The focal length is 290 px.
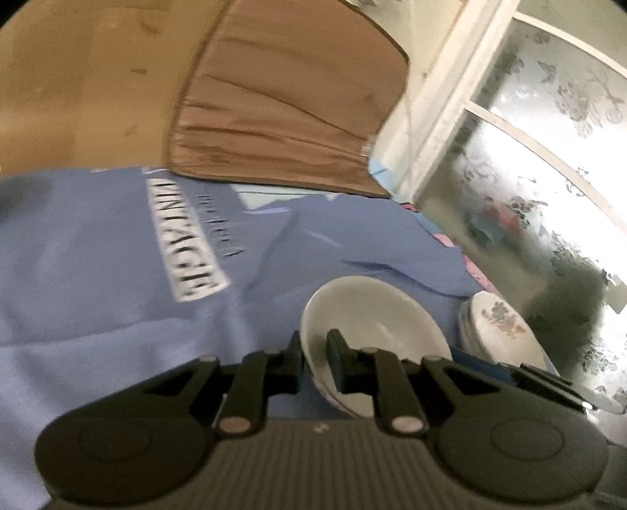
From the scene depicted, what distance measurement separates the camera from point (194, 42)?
0.243 metres

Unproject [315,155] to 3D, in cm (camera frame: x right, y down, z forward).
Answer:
(-1.0, -17.8, 44.3)

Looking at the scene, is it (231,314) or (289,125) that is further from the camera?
(289,125)

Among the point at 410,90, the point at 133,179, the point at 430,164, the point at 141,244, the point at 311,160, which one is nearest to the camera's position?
the point at 141,244

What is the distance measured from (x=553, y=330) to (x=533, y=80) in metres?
0.480

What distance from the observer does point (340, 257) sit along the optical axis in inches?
10.18

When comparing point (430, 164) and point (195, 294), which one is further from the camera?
point (430, 164)

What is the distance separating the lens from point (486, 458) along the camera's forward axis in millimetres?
42

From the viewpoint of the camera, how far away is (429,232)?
16.11 inches

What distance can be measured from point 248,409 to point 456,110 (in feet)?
2.069

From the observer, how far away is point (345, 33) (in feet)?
1.034

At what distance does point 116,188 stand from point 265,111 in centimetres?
23.1

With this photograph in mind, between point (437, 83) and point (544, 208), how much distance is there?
321 millimetres

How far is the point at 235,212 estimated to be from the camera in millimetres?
251

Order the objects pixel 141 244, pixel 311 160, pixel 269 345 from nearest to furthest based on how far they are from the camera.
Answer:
pixel 269 345
pixel 141 244
pixel 311 160

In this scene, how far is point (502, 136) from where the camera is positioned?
1.433 ft

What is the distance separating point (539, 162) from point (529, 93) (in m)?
0.141

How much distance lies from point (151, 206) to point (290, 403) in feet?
0.633

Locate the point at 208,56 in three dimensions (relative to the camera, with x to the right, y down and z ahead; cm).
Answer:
(-13.5, -25.1, 26.1)

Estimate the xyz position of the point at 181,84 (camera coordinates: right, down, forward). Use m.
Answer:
(-0.173, -0.223, 0.275)

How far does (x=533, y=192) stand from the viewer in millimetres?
412

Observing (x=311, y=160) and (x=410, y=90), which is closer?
(x=311, y=160)

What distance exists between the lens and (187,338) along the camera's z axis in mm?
137
